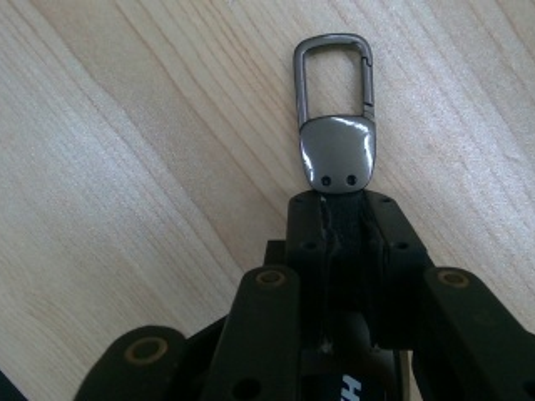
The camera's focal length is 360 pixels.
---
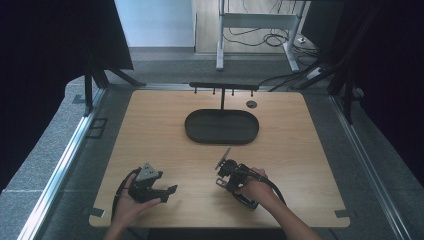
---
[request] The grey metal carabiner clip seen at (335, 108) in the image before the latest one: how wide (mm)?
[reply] 20 millimetres.
